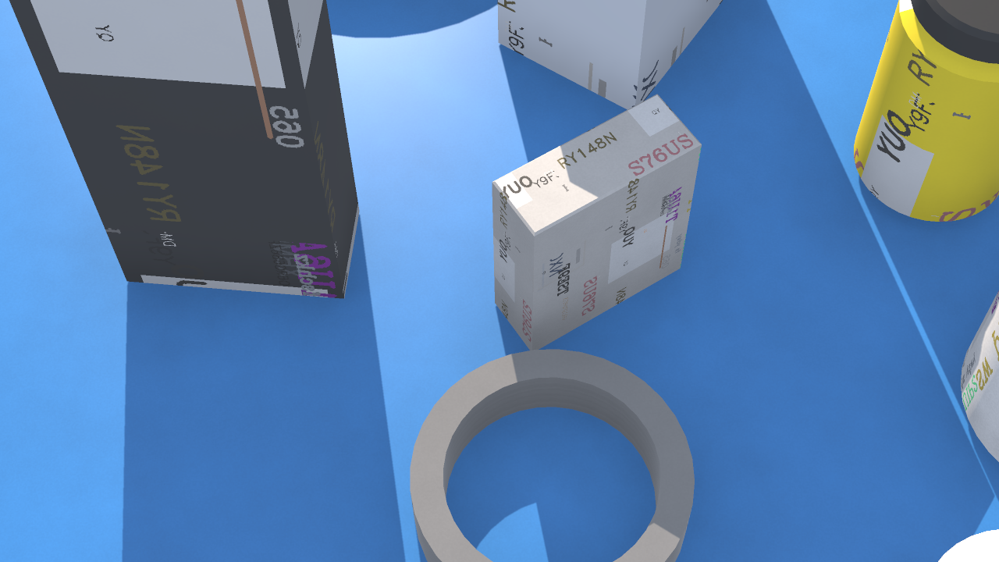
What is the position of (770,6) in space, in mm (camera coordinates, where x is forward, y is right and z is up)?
(680, 119, 120)

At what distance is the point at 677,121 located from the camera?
1.784 ft

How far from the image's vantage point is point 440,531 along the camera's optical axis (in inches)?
20.86

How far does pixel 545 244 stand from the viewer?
53.0 centimetres

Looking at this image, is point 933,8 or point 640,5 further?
point 640,5

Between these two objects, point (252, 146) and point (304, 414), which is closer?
point (252, 146)

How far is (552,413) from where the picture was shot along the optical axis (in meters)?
0.579

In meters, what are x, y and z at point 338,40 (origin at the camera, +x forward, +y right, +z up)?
(0.672, -0.070, 0.104)

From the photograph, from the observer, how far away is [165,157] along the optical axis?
53.3 cm

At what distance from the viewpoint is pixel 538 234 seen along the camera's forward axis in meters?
0.521

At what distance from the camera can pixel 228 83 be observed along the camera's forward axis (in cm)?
49.3

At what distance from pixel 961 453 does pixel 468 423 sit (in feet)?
0.594

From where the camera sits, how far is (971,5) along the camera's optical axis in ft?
1.741

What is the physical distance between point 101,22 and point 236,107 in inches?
2.06

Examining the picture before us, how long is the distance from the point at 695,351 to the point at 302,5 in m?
0.210

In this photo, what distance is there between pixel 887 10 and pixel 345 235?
0.865 feet
